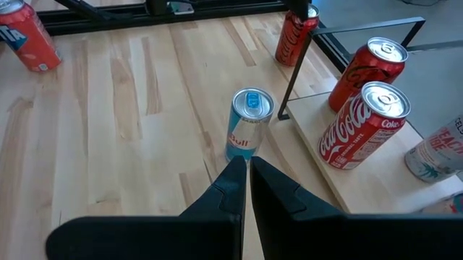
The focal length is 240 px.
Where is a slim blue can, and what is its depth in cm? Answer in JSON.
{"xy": [247, 123], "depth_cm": 28.3}
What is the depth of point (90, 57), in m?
0.503
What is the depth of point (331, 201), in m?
0.360
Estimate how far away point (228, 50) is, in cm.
55.6
